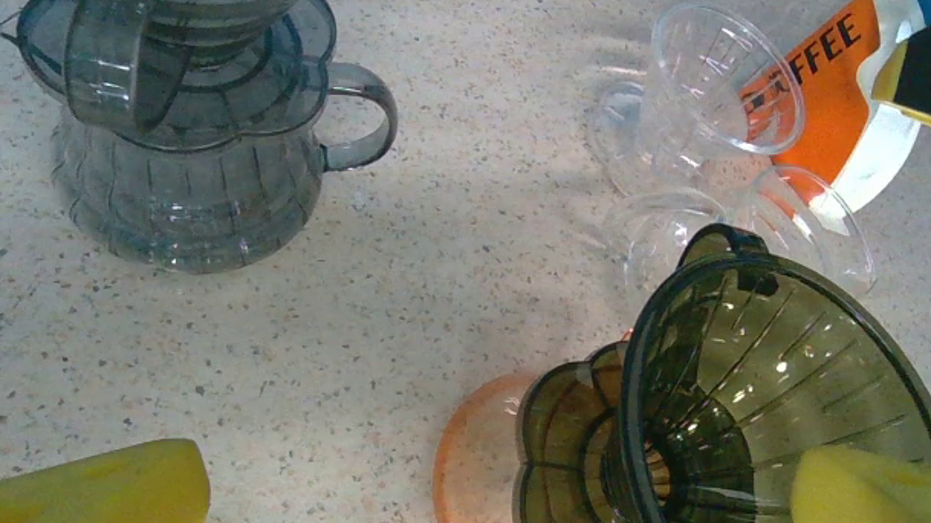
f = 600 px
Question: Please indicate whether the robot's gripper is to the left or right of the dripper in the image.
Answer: left

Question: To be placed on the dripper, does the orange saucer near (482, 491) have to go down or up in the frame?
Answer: up

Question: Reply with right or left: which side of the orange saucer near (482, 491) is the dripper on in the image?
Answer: right

